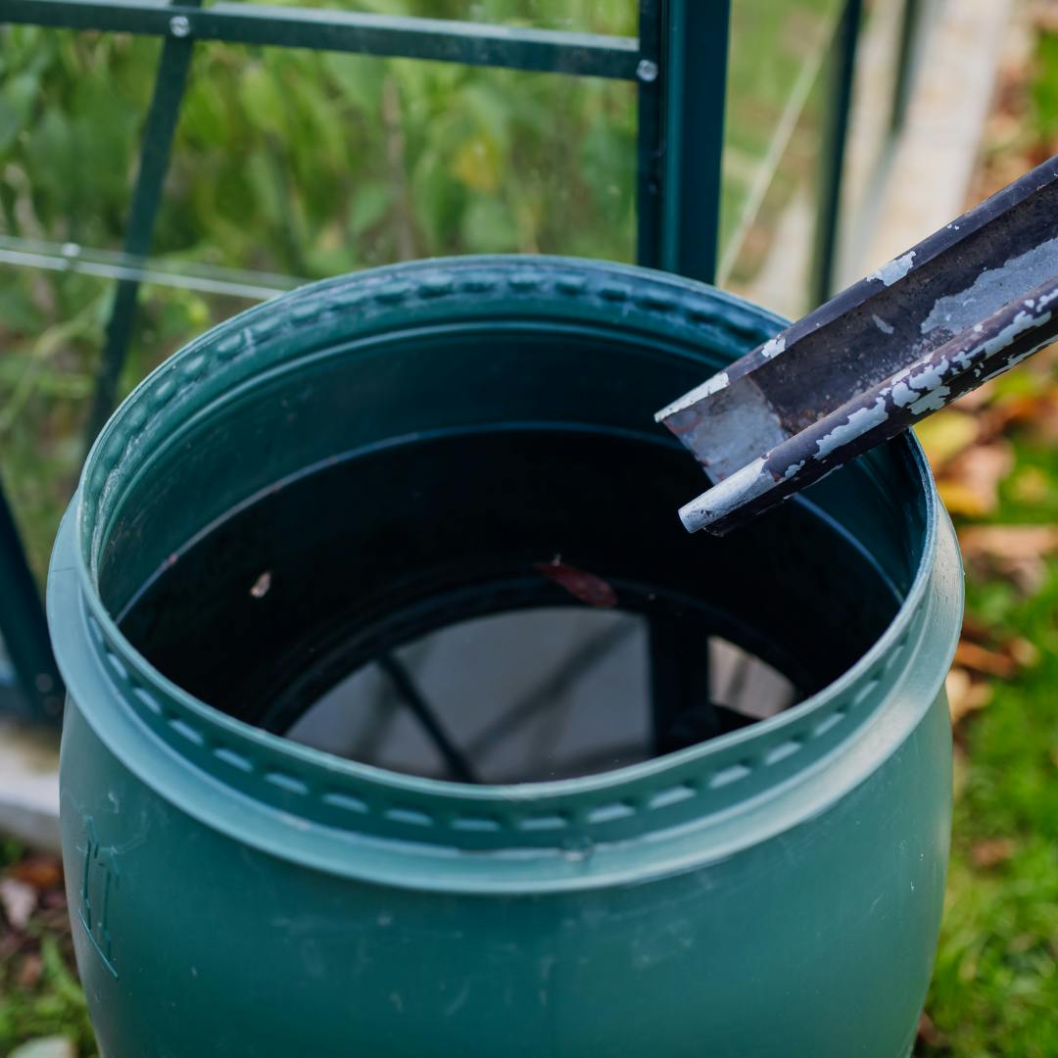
est. length of the barrel rim: 41.3 cm
3D distance between the fallen leaf at pixel x=579, y=583 and the barrel rim at pixel x=455, y=803: 42.6 cm
measured depth of the fallen leaf at pixel x=579, y=583: 135.2 cm
